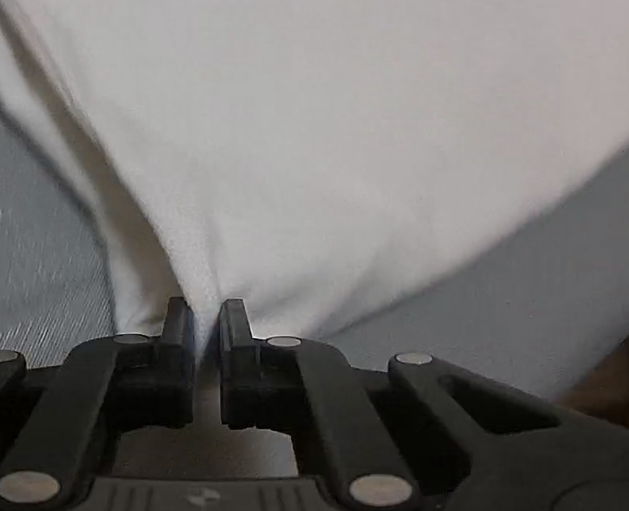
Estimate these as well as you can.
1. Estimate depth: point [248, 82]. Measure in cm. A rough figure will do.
21 cm.
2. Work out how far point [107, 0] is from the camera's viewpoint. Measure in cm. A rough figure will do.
20 cm.
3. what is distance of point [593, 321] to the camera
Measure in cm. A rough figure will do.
34 cm.
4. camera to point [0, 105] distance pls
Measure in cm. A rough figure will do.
21 cm.
